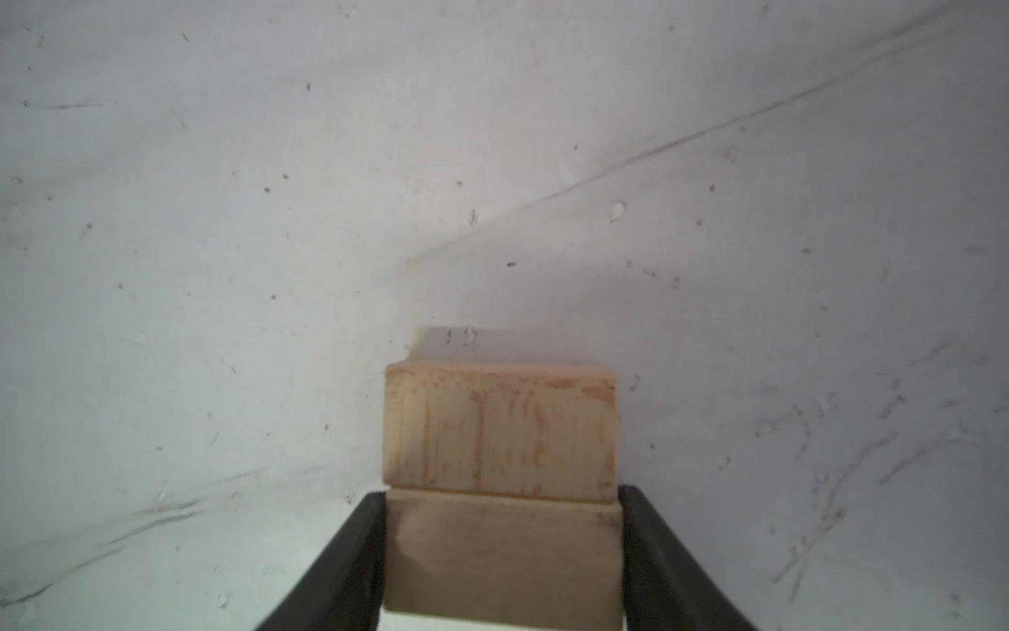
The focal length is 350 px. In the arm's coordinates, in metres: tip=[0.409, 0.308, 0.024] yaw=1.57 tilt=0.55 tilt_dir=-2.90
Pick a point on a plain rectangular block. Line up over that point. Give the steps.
Plain rectangular block: pixel (502, 551)
Going straight down, the gripper lands at: (501, 512)
Error right in the image ~ 0.003 m
Error up in the image ~ -0.002 m
Image right, in the arm's axes = (cos(yaw), sin(yaw)) = (cos(1.57), sin(1.57)) = (0.001, 1.000)
Image up, in the arm's axes = (-sin(yaw), cos(yaw)) = (-1.000, 0.001)
Move = error right * image right + error up * image up = 0.003 * (0.001, 1.000) + (-0.002) * (-1.000, 0.001) = (0.002, 0.003) m
Goal = tip + move = (0.409, 0.308) + (0.002, 0.003) = (0.411, 0.311) m
Length of the move = sqrt(0.002**2 + 0.003**2) = 0.004 m
Lined up before the move (within 0.02 m)? 0.004 < 0.02, so yes
